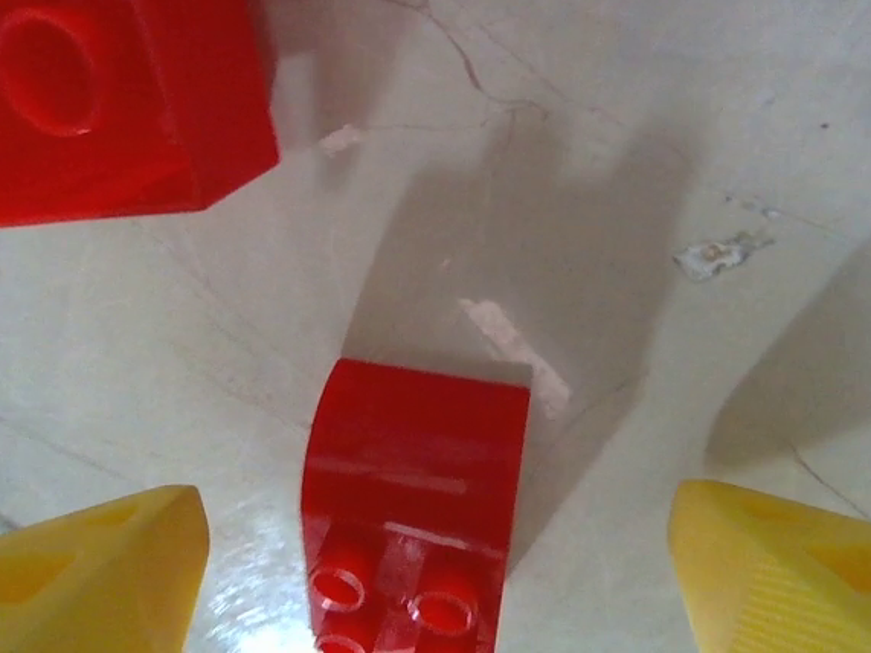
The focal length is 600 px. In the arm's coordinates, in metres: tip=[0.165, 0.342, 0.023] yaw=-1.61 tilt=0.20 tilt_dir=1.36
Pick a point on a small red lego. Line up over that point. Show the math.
Small red lego: at (414, 453)
Where the gripper would land: (435, 515)
Offset right in the image ~ -0.003 m
Offset up in the image ~ 0.014 m
Image right, in the arm's axes = (cos(yaw), sin(yaw)) = (cos(-1.61), sin(-1.61)) = (-0.039, -0.999)
Image up, in the arm's axes = (-sin(yaw), cos(yaw)) = (0.999, -0.039)
Move = offset right * image right + offset up * image up = -0.003 * (-0.039, -0.999) + 0.014 * (0.999, -0.039) = (0.014, 0.002) m
New position = tip + move = (0.165, 0.342) + (0.014, 0.002) = (0.179, 0.344) m
Length of the move = sqrt(0.014**2 + 0.002**2) = 0.014 m
Lined up already (within 0.02 m)? 0.014 < 0.02, so yes
